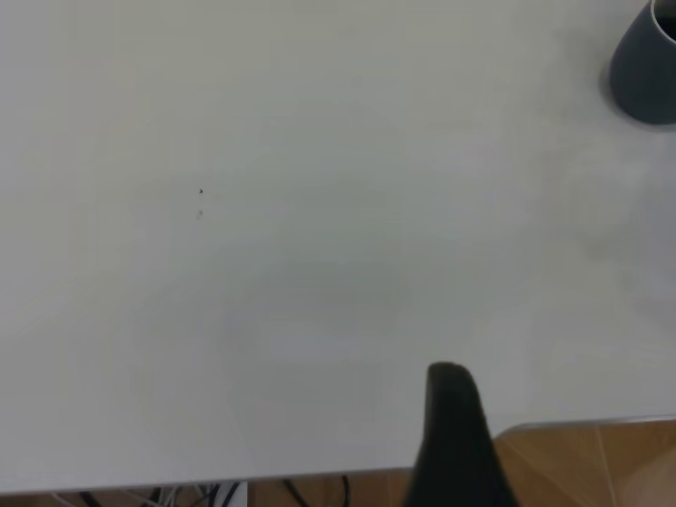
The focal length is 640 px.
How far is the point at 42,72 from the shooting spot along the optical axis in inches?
23.48

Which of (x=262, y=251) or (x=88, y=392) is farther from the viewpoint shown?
(x=262, y=251)

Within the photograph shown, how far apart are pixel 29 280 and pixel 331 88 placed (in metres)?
0.300

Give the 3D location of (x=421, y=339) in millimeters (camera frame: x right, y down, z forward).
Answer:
(58, 59, 486)

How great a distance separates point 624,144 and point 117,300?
438mm

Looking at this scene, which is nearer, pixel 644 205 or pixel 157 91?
pixel 644 205

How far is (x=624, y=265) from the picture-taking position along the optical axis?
51.1 centimetres

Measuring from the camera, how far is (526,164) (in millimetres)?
551

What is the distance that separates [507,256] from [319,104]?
0.215 metres

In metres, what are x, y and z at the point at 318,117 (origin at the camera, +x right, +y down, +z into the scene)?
(-0.024, -0.127, 0.573)

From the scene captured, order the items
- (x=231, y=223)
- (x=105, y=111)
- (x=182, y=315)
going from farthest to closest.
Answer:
(x=105, y=111), (x=231, y=223), (x=182, y=315)

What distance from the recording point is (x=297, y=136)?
0.565 meters

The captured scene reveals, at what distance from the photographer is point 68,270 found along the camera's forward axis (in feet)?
1.681

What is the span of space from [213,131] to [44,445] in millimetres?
283

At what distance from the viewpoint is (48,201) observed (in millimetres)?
539

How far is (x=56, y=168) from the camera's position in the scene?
55.2 centimetres

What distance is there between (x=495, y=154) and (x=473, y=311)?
14.6 cm

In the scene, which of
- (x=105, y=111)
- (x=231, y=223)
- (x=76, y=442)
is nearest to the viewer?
(x=76, y=442)

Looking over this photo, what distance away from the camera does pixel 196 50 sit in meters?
0.607

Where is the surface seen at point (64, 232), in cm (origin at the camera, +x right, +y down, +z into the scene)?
(-22.6, -2.3, 52.7)

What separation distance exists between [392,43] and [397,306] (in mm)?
263

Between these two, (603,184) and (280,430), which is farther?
(603,184)

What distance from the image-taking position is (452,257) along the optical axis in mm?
515
